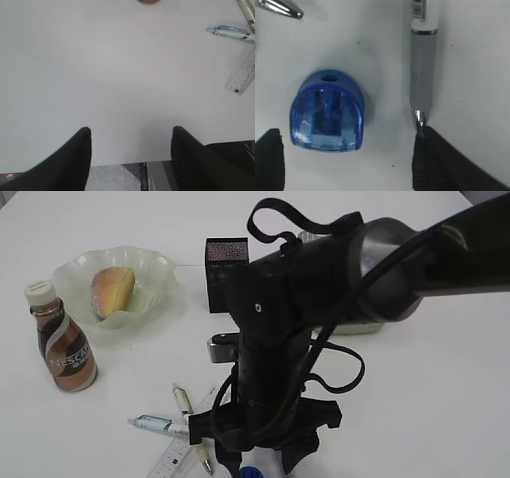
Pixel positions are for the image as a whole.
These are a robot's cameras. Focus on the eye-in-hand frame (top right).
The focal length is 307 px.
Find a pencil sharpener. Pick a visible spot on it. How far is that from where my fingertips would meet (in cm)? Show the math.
Where the fingertips would meet: at (346, 136), depth: about 12.1 cm
Pencil sharpener: at (326, 112), depth: about 14.7 cm
Ahead = object depth - fingertip depth = 14.7 - 12.1 = 2.6 cm
Right of the fingertips: about -1.0 cm
Down from the fingertips: about -0.6 cm
Total distance = sqrt(ahead^2 + right^2 + down^2) = sqrt(2.6^2 + (-1.0)^2 + (-0.6)^2) = 2.8 cm
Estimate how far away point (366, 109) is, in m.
0.164
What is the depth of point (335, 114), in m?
0.148
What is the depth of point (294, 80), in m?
0.161
